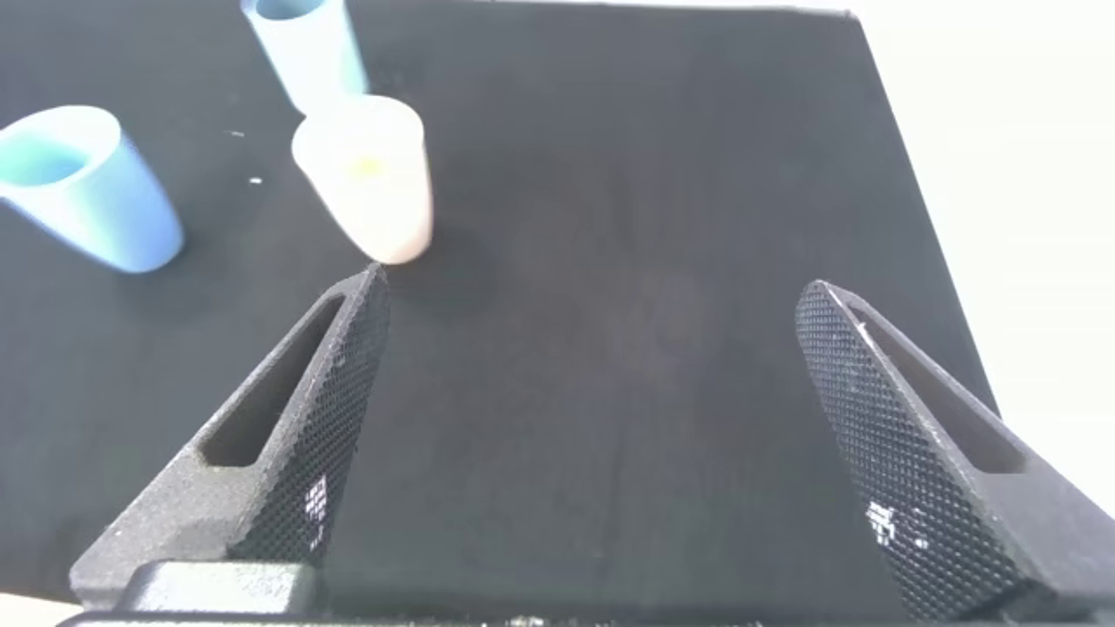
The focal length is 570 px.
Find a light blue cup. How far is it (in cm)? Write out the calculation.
Position in the image: (87, 183)
Edge pixels: (39, 226), (142, 157)
Apparent size = √((142 − 39)² + (226 − 157)²) = 124 px
True size ≈ 7.8 cm
Distance = focal length × true size ÷ apparent size = 570 × 7.8 ÷ 124 = 35.9 cm
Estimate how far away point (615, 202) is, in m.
0.467
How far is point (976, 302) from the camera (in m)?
0.411
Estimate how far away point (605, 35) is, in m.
0.597
